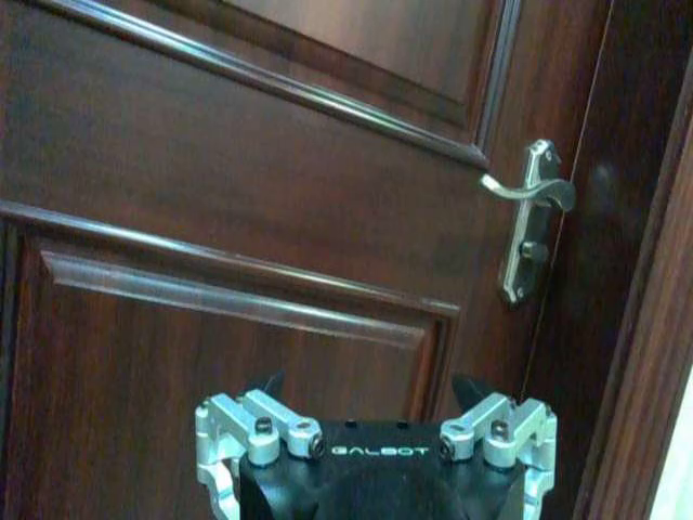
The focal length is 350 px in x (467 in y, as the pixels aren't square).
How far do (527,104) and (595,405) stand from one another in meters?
0.252

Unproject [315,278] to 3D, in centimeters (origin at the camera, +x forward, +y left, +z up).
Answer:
(36.1, 3.5, -1.1)

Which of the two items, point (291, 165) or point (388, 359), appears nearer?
point (291, 165)

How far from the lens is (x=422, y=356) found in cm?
40.7

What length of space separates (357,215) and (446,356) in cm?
16.7

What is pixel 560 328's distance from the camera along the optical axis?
1.341 ft

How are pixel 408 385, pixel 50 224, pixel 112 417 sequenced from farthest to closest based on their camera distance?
1. pixel 408 385
2. pixel 112 417
3. pixel 50 224

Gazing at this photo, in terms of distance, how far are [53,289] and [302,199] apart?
0.224 meters

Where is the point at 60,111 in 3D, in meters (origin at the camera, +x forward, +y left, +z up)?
(0.290, 0.236, 0.094)

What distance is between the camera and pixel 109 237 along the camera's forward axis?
31.1 centimetres

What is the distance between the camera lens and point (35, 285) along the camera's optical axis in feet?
1.000

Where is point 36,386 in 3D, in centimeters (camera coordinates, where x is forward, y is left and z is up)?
(31.7, 28.0, -8.2)

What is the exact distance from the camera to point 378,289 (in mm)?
379

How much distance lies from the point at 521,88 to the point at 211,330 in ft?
1.244

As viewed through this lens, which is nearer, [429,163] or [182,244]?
[182,244]

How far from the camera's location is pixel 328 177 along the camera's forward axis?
1.148 ft

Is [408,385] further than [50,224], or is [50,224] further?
[408,385]

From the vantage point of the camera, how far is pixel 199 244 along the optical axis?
13.01 inches

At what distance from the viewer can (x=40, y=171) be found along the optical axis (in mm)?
293

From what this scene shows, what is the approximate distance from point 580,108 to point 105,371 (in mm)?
542

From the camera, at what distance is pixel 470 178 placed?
387mm

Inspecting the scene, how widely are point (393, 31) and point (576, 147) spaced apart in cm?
24.3

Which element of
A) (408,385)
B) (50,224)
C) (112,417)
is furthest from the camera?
(408,385)
